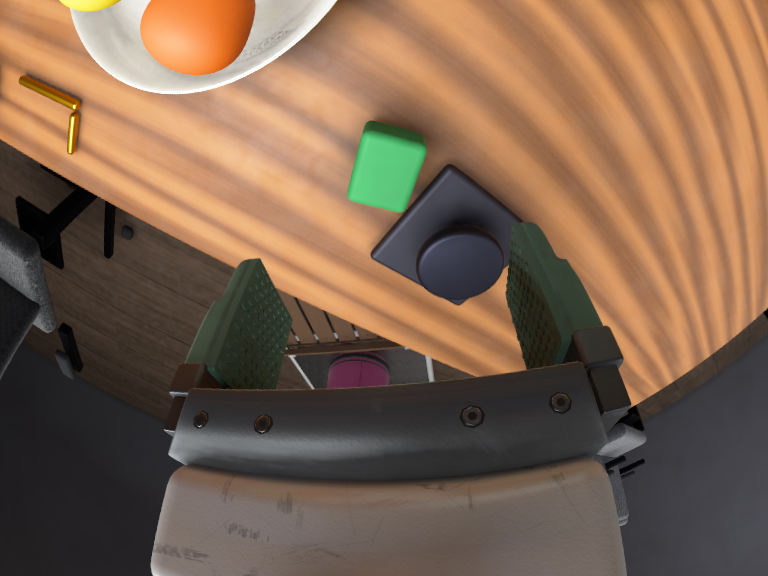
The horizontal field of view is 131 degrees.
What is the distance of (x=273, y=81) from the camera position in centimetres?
17.8

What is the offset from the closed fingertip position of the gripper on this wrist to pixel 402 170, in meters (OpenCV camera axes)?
(0.009, -0.066, 0.061)

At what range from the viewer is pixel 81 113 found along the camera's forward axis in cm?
17.1

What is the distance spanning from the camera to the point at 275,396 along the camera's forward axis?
70 mm

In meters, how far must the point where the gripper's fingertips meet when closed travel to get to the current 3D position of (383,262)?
0.14

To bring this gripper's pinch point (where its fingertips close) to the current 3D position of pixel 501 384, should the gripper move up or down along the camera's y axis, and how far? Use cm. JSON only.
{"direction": "down", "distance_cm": 2.3}

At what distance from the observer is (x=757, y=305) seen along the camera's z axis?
0.31m

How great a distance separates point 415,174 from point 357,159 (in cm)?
3.6

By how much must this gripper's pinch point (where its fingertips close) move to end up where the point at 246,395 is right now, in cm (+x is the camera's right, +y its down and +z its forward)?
(-3.4, 2.9, -6.0)

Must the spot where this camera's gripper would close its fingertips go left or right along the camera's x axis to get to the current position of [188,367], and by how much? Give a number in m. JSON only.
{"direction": "left", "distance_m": 0.060}

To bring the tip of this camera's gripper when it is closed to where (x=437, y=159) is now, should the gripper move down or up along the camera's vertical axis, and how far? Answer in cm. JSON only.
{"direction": "up", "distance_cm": 8.3}

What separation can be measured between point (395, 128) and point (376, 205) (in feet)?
0.17

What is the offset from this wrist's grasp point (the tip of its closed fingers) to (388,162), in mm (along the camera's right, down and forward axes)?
(1, -70, 58)

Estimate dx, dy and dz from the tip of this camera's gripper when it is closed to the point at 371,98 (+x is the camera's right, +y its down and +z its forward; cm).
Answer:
(-1.0, -11.4, 5.7)

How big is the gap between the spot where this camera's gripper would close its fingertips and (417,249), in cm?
13.2

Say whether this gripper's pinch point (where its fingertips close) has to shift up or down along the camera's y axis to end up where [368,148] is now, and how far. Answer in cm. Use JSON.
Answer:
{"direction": "up", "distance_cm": 7.6}

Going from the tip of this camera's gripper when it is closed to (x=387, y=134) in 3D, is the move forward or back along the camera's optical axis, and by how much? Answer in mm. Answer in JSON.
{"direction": "forward", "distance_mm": 49}

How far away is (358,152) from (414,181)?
0.126 feet

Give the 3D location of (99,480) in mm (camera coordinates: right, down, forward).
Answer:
(-2510, 1698, 1863)

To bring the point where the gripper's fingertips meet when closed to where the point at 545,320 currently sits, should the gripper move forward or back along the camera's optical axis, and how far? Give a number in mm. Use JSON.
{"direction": "back", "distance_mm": 46}
